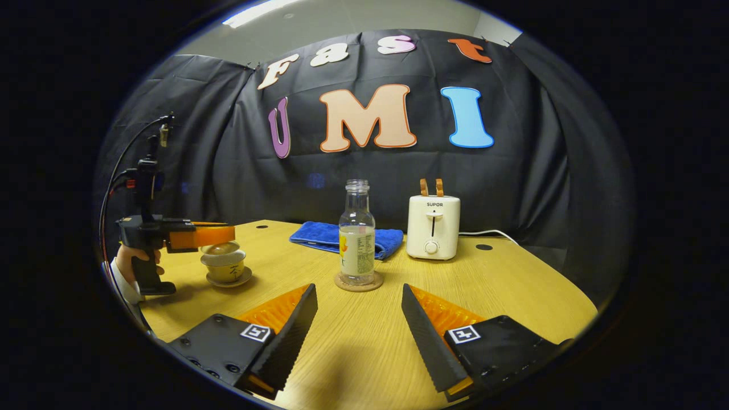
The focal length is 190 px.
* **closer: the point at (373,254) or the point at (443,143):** the point at (373,254)
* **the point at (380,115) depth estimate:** 57.1 cm
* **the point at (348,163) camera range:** 65.3 cm
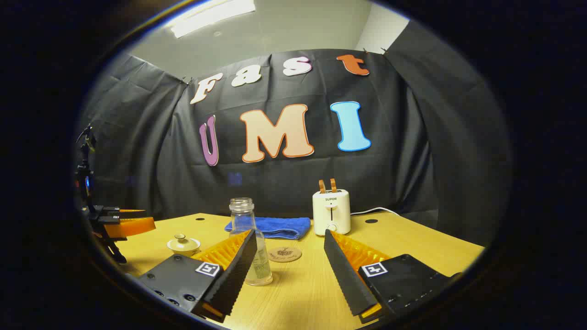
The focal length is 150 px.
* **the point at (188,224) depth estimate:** 50.8 cm
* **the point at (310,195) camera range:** 66.3 cm
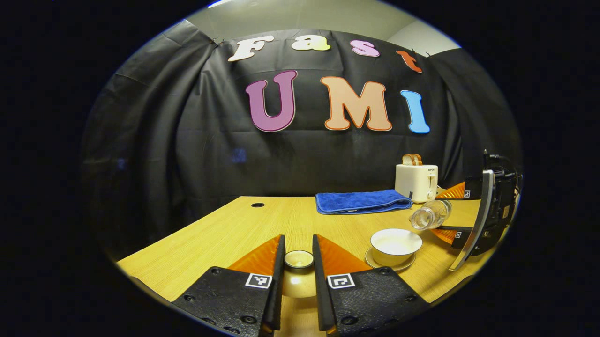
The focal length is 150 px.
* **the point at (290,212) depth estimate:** 51.0 cm
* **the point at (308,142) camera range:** 67.0 cm
